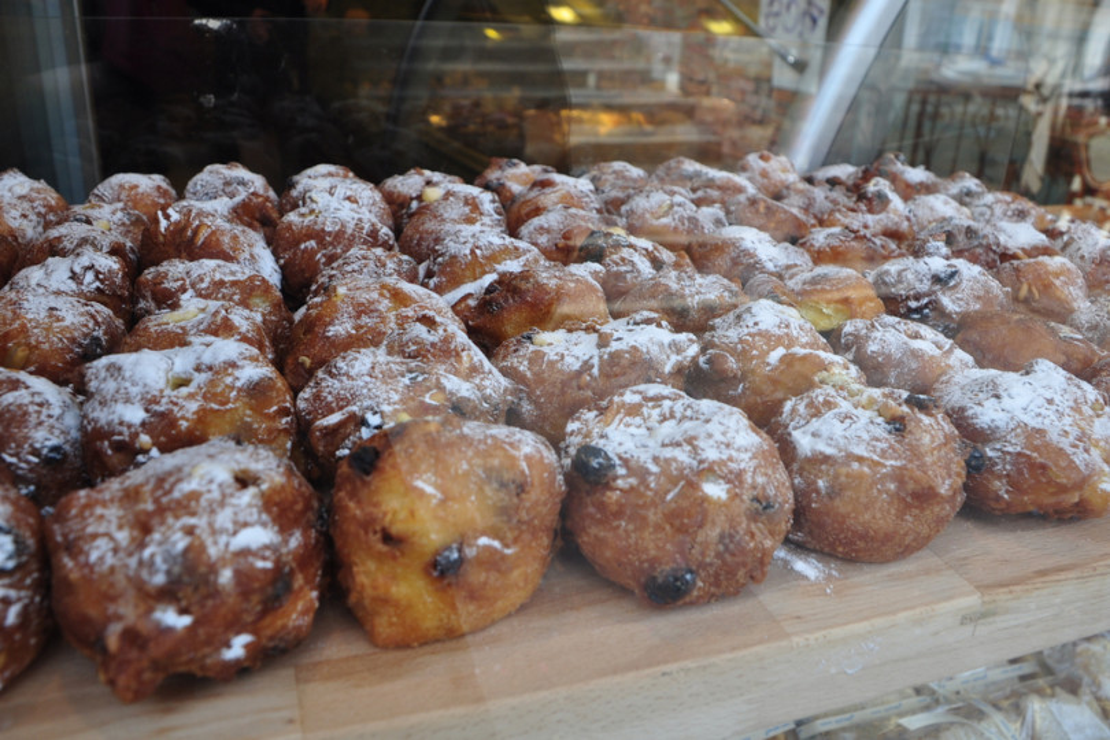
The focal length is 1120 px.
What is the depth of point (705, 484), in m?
0.363
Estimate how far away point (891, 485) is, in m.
0.391
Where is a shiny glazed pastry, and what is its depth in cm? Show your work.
Location: (187, 566)
Opposite edges: (55, 613), (318, 514)
Span in the image = √((318 − 55)² + (613 − 514)²) = 281 px
True span ≈ 8.0 cm
Distance = focal length × true span / span in the image = 1120 × 8.0 / 281 = 31.9 cm
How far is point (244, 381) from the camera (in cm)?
38.9
